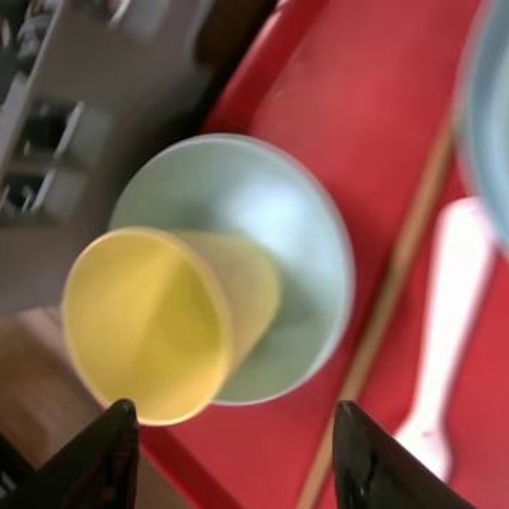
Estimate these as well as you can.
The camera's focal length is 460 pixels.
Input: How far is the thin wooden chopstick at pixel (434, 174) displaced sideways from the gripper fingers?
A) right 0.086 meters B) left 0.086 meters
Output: A
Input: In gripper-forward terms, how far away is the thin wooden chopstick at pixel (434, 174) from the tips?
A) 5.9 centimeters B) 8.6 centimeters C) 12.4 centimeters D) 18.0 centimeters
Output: C
